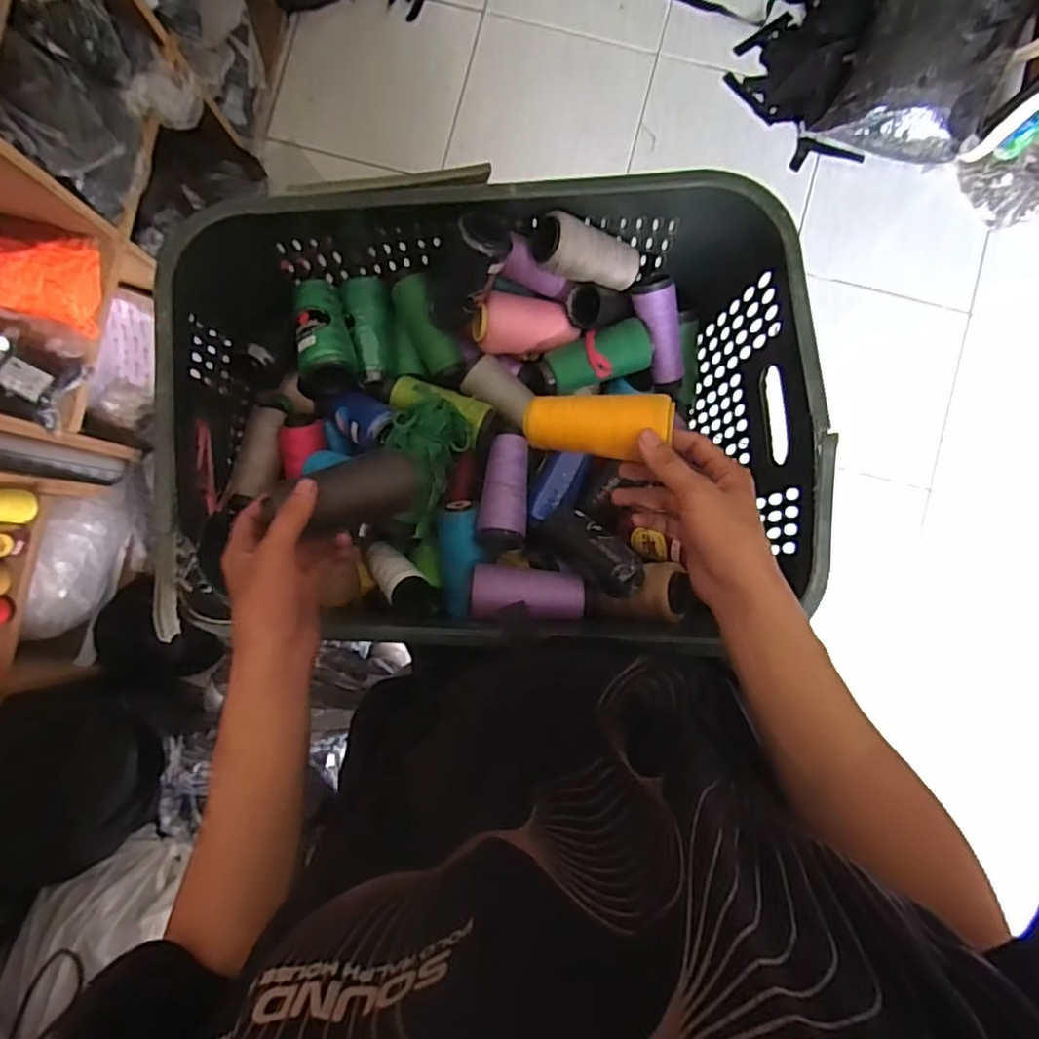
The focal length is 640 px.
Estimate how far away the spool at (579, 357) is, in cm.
66.3
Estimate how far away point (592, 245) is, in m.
0.59
